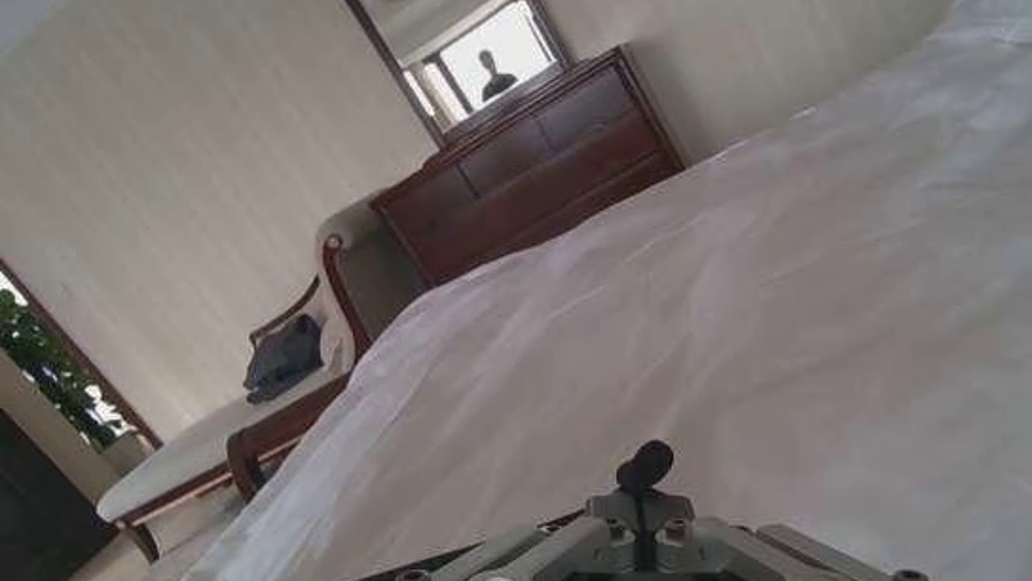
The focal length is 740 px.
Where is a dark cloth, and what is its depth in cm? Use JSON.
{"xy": [289, 352], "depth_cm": 322.4}
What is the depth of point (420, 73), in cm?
320.9
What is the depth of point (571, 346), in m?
0.764
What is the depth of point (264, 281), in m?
3.725
